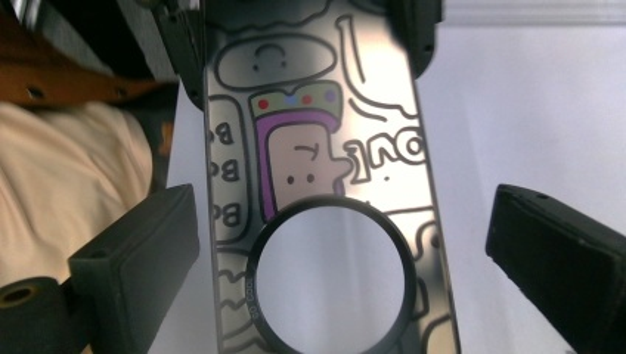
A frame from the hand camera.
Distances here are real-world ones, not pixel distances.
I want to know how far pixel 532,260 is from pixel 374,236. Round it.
5 centimetres.
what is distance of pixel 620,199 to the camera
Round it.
21 centimetres.
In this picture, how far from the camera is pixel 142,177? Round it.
33 centimetres.
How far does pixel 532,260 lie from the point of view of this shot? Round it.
7 centimetres.
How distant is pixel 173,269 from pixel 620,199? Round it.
27 centimetres.
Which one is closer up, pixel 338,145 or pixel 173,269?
Pixel 173,269.
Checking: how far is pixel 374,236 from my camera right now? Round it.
11 centimetres.
